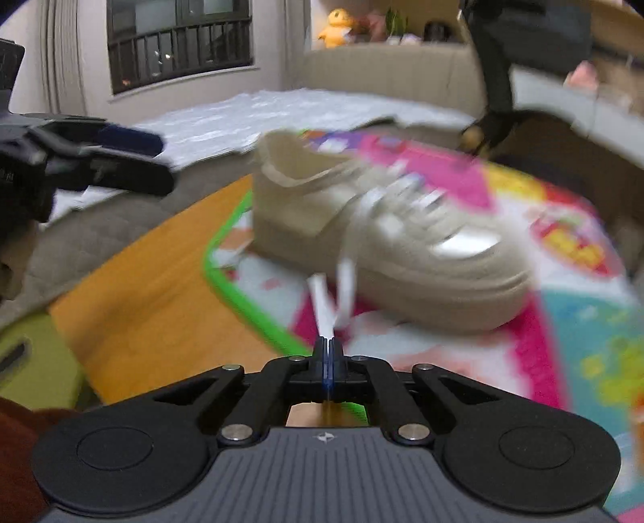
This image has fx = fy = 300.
**Next: point (101, 237) or point (217, 298), which is closer to the camera?
1: point (101, 237)
2: point (217, 298)**
2

**Next: point (541, 74) or point (424, 385), which is closer to the camera?
1: point (424, 385)
2: point (541, 74)**
1

**From point (101, 237), how far is point (541, 74)?
1: 349.9 cm
2: 683.1 cm
3: 91.8 cm
4: 179.2 cm**
4

